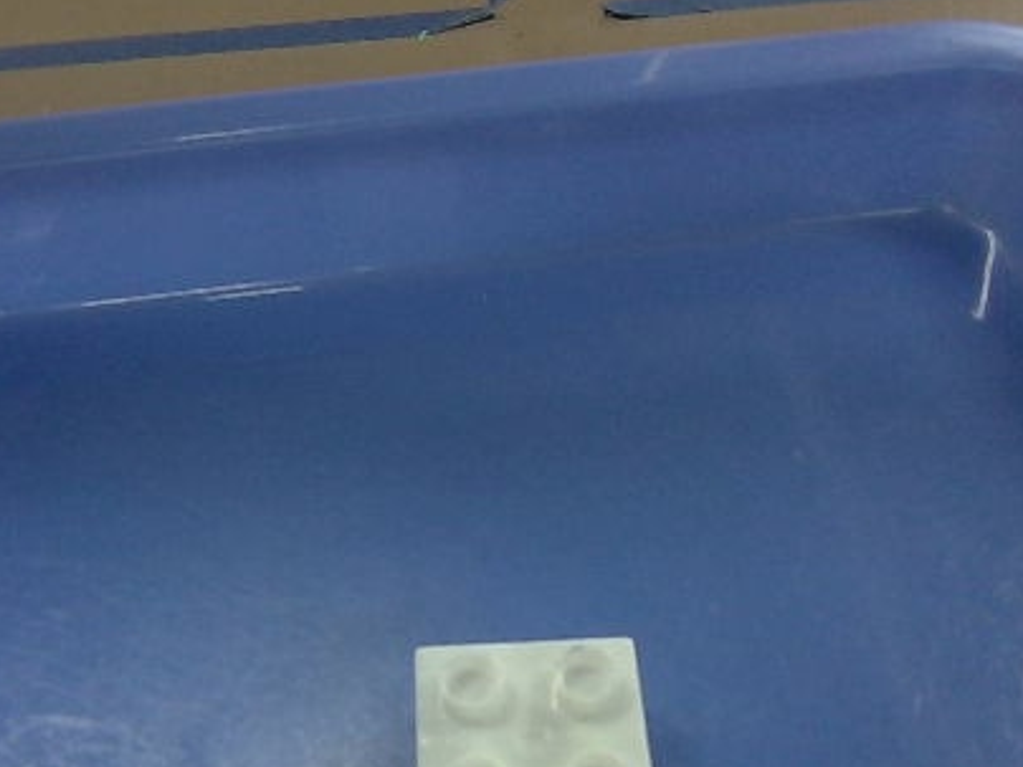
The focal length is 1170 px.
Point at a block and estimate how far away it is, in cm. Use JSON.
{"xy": [535, 748], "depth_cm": 16.3}
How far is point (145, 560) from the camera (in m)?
0.207
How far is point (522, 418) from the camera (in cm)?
22.1
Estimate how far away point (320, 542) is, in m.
0.207
